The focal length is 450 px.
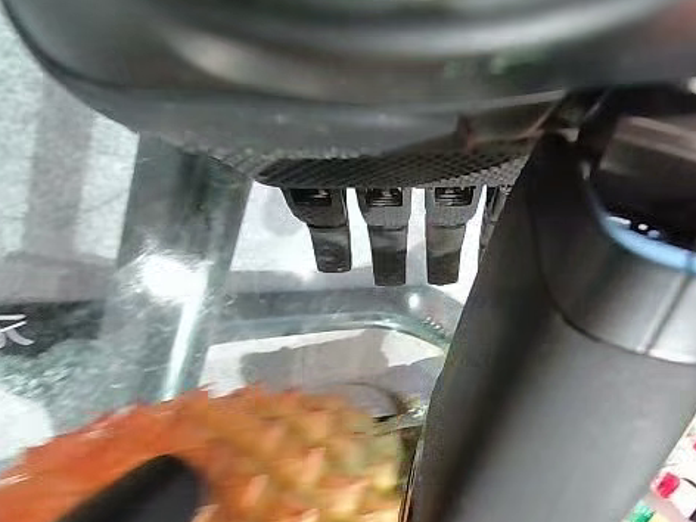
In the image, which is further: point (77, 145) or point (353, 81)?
point (77, 145)

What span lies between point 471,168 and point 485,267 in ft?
0.080

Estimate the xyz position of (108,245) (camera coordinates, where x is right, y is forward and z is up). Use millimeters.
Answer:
(-126, 268, 6)

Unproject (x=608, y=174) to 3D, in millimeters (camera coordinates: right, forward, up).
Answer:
(31, 52, 10)

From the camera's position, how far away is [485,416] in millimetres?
59

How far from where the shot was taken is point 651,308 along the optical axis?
0.044 metres

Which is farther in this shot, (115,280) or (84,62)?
(115,280)

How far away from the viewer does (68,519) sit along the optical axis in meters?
0.104

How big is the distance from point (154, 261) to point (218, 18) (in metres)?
0.256

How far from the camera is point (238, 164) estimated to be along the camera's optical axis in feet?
0.278

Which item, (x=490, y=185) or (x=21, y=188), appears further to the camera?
(x=21, y=188)

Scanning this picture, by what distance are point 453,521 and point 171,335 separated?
269mm

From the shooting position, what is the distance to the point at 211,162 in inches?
10.70

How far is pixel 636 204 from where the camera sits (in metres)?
0.052

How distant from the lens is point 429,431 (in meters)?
0.075

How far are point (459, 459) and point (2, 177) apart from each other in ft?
0.812

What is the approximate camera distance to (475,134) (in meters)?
0.061

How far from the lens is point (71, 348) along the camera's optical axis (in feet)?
0.918

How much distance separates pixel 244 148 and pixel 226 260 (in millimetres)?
240

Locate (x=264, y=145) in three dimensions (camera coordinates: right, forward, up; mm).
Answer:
(-11, 68, 16)

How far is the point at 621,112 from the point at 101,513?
0.412ft

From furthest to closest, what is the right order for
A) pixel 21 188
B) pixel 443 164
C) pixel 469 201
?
pixel 21 188 → pixel 469 201 → pixel 443 164

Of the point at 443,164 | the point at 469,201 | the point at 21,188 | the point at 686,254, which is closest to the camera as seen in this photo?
the point at 686,254
